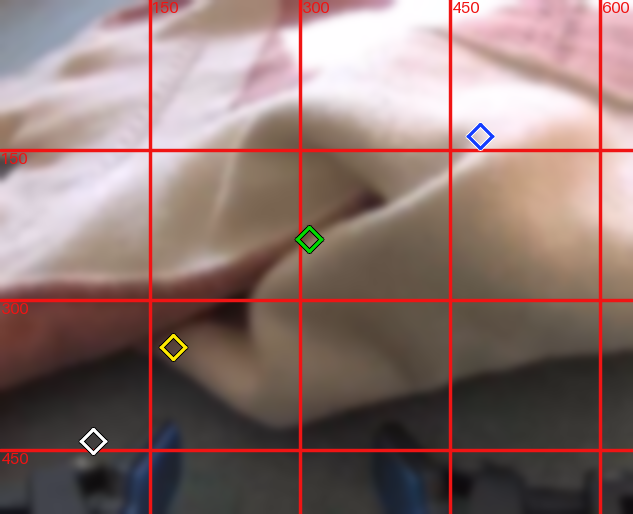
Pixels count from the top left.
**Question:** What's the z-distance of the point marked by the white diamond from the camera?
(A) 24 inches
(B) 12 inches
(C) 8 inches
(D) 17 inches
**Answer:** (C) 8 inches

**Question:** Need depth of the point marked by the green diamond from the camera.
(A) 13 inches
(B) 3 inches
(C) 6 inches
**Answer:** (C) 6 inches

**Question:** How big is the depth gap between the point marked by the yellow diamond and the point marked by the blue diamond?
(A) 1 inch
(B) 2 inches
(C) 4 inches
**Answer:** (B) 2 inches

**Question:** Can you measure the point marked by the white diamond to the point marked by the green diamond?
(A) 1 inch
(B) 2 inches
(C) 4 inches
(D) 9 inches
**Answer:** (C) 4 inches

